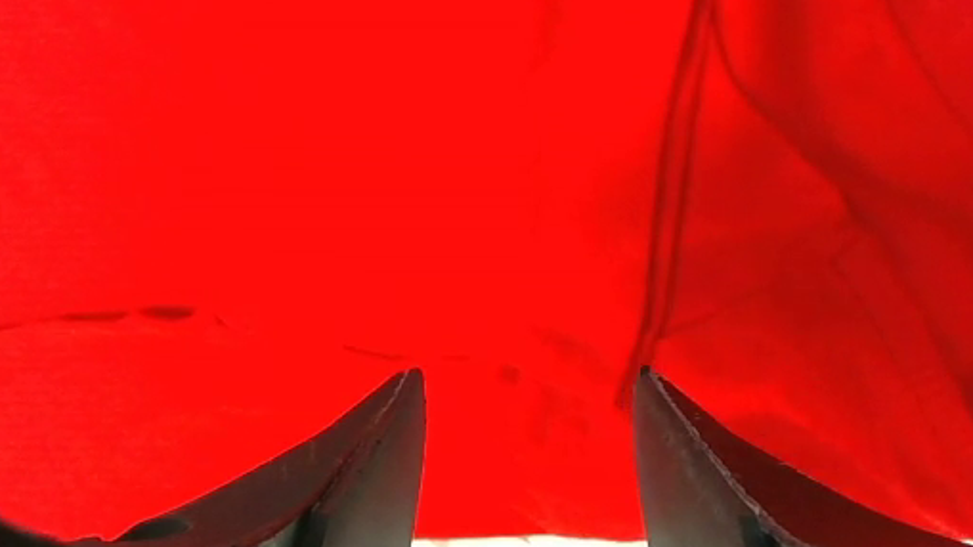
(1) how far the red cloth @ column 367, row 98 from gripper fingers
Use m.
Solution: Around 0.102 m, I'd say.
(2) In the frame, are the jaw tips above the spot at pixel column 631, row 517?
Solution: Yes.
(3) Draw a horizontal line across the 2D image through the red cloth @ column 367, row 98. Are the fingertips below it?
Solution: Yes.
